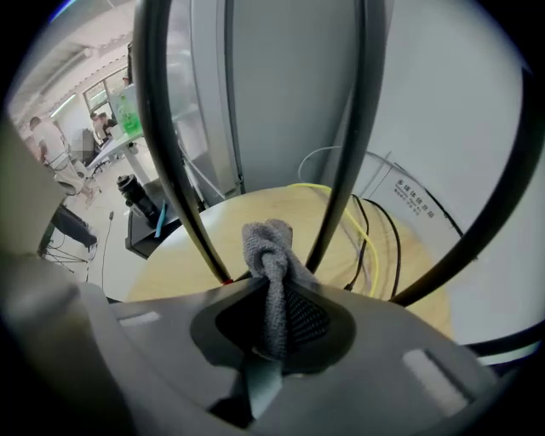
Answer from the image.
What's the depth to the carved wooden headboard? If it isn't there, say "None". None
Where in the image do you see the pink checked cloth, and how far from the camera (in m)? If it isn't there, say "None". None
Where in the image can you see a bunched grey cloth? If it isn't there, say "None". (x=272, y=256)
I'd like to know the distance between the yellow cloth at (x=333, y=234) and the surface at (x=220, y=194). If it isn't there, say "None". None
